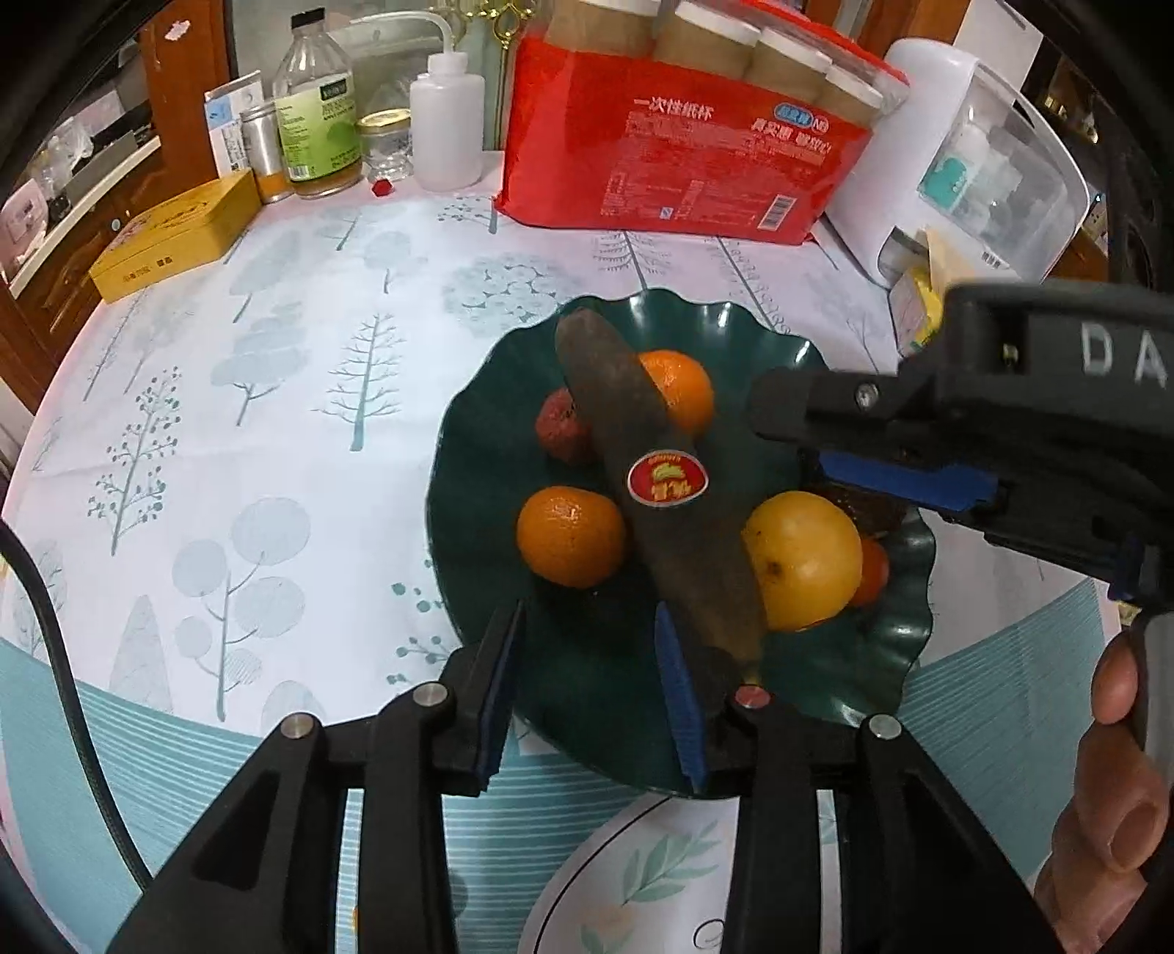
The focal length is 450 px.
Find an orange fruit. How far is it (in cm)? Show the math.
Pixel: (572, 534)
Opposite edges: (517, 523), (623, 550)
Size in the image = √((623 − 517)² + (550 − 523)²) = 109 px
Actual size ≈ 3.8 cm
Depth = focal length × actual size / size in the image = 450 × 3.8 / 109 = 15.7 cm
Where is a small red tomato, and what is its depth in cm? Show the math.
Pixel: (564, 435)
Opposite edges: (545, 401), (581, 464)
Size in the image = √((581 − 545)² + (464 − 401)²) = 73 px
Actual size ≈ 3.1 cm
Depth = focal length × actual size / size in the image = 450 × 3.1 / 73 = 19.1 cm
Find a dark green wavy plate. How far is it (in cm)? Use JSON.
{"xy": [588, 693], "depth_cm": 14.7}
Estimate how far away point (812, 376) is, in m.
0.094
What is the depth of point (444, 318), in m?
0.235
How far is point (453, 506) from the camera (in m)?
0.161
